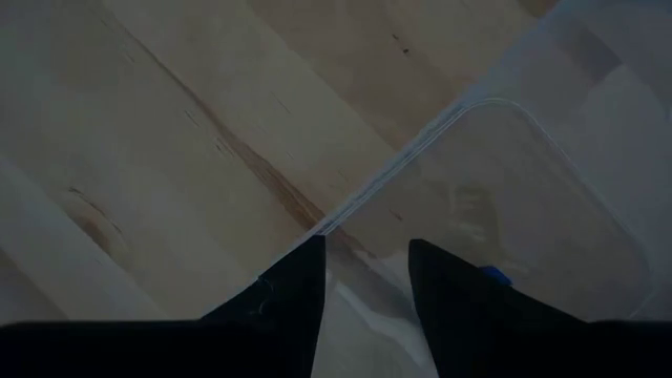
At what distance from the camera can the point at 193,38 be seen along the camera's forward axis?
0.515 ft

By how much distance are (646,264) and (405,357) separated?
0.379 feet

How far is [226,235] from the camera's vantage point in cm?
16.6

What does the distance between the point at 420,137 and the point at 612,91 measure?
8.2 cm

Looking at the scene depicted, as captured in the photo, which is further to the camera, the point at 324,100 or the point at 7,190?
the point at 7,190

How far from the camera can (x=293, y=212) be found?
0.162m

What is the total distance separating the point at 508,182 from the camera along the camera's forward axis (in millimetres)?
151

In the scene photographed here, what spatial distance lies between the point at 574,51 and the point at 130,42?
19.9 centimetres

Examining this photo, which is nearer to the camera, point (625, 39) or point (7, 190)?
point (625, 39)

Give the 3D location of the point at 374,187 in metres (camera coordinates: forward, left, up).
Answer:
(0.157, -0.016, 0.002)

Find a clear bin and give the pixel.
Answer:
[504, 200]

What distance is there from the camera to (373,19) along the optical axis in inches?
5.86

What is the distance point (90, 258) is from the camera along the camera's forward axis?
0.175 m

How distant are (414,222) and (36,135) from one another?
19.2 cm

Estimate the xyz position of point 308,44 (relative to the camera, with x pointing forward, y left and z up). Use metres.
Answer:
(0.153, 0.014, 0.066)

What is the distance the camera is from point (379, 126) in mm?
154

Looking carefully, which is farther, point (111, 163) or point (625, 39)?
point (111, 163)

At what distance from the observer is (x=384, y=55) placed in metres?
0.150
